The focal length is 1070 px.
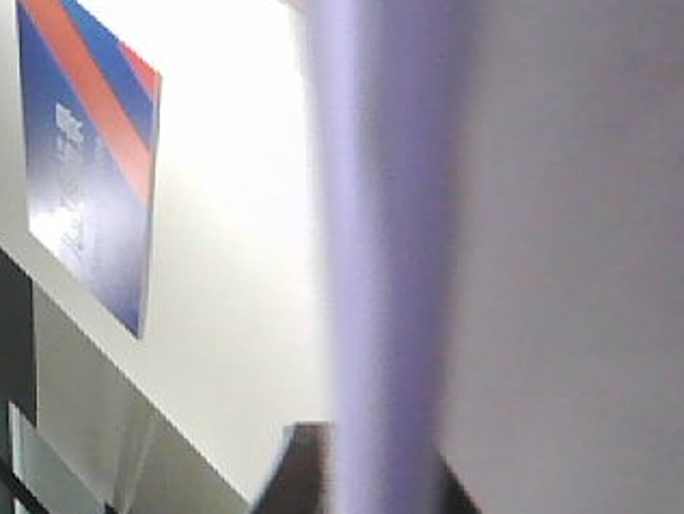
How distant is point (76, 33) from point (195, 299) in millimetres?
408

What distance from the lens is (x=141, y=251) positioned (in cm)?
161.8

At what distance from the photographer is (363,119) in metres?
0.322

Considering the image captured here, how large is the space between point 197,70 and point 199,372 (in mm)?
541

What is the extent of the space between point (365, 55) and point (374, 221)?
71 millimetres

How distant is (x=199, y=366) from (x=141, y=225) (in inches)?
9.43

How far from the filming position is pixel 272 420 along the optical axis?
61.89 inches

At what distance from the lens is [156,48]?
1356 millimetres

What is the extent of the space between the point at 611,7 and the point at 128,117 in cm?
111.7

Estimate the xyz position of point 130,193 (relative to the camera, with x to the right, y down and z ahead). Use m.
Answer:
(-0.308, -0.094, 1.563)

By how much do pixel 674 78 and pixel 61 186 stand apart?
4.562 ft

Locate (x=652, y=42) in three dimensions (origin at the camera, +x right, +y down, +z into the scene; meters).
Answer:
(0.126, -0.088, 0.435)

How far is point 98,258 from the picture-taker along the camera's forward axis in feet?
5.682

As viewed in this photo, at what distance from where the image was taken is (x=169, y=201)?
1.499m

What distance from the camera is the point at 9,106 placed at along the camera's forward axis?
1704 millimetres

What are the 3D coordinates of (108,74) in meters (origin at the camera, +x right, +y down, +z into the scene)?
(-0.317, -0.249, 1.457)

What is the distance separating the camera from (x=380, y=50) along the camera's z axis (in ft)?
0.876

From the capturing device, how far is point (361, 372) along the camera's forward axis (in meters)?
0.118
